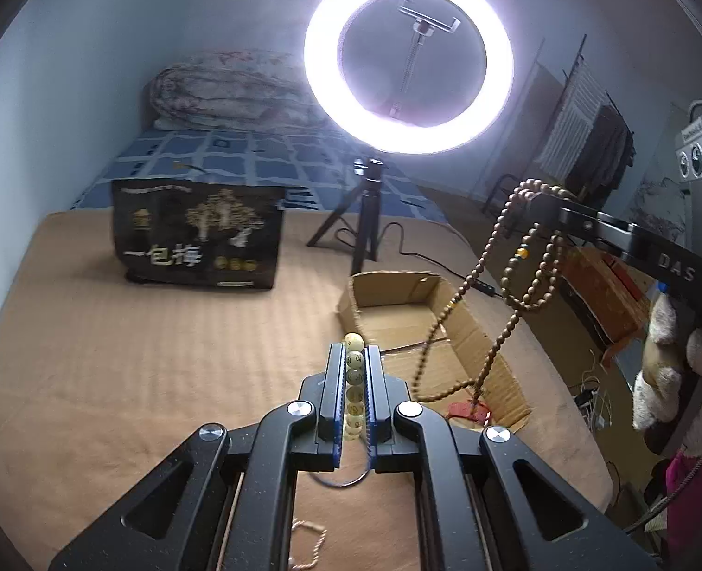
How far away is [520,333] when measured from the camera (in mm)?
489

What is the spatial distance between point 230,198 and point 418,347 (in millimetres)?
312

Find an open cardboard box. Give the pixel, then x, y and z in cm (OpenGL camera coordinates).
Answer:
(467, 346), at (16.8, -8.8, -38.4)

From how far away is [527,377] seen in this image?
40.9 cm

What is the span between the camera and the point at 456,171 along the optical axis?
6.263ft

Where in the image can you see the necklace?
(507, 332)

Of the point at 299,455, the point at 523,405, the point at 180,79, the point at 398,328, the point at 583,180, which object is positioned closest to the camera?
the point at 299,455

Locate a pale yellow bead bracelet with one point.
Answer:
[354, 382]

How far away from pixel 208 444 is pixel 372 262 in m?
0.465

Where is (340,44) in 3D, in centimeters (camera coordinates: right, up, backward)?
(-1.2, 26.5, -23.3)

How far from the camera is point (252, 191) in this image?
0.992 ft

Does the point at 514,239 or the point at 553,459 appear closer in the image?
the point at 553,459

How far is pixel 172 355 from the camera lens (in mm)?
274

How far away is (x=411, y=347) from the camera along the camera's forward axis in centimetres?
38.4

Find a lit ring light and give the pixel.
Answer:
[410, 71]

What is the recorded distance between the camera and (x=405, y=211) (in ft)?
2.424

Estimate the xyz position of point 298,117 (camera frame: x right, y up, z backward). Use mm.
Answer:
(-200, 639, -943)

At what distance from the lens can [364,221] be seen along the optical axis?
39.7cm

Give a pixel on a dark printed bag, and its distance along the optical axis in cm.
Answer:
(199,234), 31.6 cm

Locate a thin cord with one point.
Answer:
(305, 545)

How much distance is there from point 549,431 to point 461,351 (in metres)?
0.218

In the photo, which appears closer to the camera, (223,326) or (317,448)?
(317,448)

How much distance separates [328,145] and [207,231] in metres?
0.830
